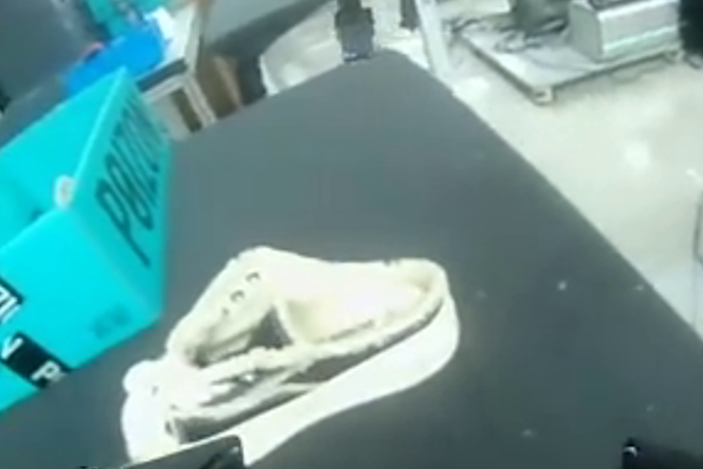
To be in the horizontal centre of the wrist-camera image, the shoebox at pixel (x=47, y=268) would need to be nudged to the right.
Compared with the shoe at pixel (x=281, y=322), the shoebox sits to the left in the photo.
